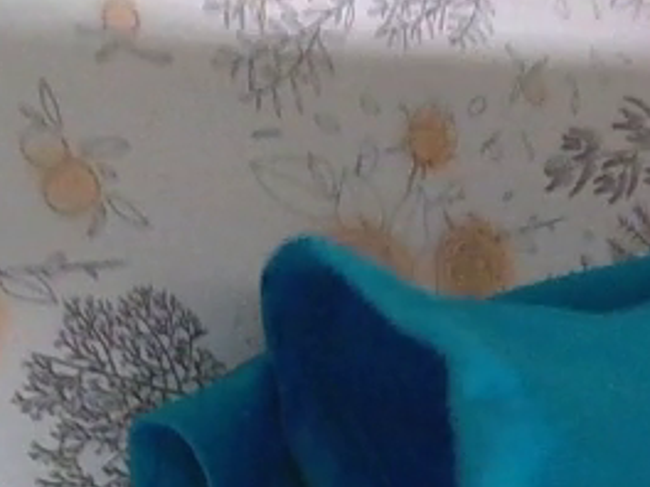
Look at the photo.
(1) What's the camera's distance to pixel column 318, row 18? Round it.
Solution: The estimated depth of pixel column 318, row 18 from the camera is 26 centimetres.
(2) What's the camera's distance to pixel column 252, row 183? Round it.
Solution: The estimated depth of pixel column 252, row 183 from the camera is 24 centimetres.
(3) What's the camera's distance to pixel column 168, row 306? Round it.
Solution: The estimated depth of pixel column 168, row 306 from the camera is 22 centimetres.
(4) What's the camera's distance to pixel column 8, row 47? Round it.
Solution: The estimated depth of pixel column 8, row 47 from the camera is 21 centimetres.
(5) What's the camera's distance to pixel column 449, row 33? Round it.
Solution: The estimated depth of pixel column 449, row 33 from the camera is 29 centimetres.
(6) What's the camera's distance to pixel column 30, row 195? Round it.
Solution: The estimated depth of pixel column 30, row 195 from the camera is 21 centimetres.
